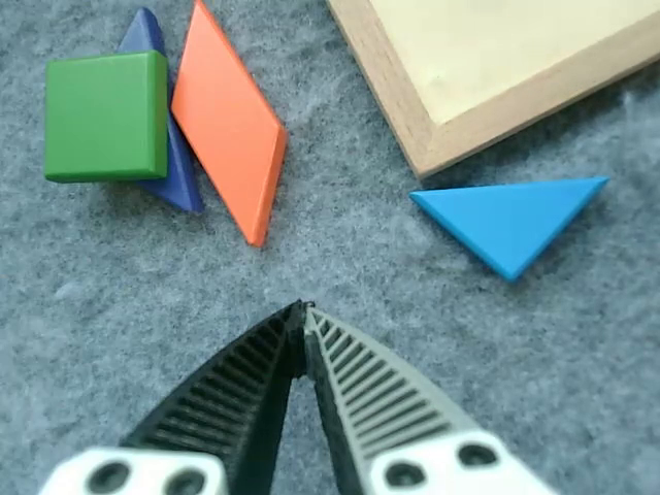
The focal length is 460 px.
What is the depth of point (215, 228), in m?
0.137
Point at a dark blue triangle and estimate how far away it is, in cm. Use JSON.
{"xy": [173, 175], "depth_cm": 13.2}
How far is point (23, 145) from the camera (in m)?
0.151
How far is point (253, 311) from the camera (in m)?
0.133
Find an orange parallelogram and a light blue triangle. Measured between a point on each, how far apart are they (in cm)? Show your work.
Orange parallelogram: pixel (228, 135), depth ≈ 12.9 cm
Light blue triangle: pixel (512, 212), depth ≈ 11.3 cm
Gap across the image ≈ 7.6 cm
Depth gap = 12.9 - 11.3 = 1.6 cm
Straight-line distance = sqrt(gap across the image^2 + depth gap^2) = sqrt(7.6^2 + 1.6^2) = 7.8 cm
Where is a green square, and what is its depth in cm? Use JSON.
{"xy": [102, 116], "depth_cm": 12.8}
